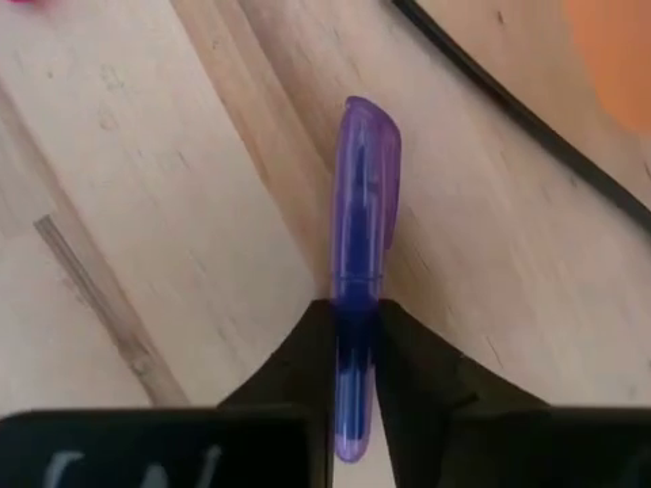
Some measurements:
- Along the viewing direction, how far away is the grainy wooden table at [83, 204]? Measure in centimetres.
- 9.7 cm.
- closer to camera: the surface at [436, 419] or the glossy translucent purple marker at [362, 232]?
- The surface at [436, 419].
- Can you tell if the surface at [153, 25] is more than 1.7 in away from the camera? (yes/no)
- Yes.
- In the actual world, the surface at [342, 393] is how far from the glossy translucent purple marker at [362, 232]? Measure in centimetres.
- 3.8 cm.
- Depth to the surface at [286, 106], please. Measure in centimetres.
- 9.4 cm.
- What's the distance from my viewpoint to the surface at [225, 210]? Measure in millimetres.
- 99 mm.
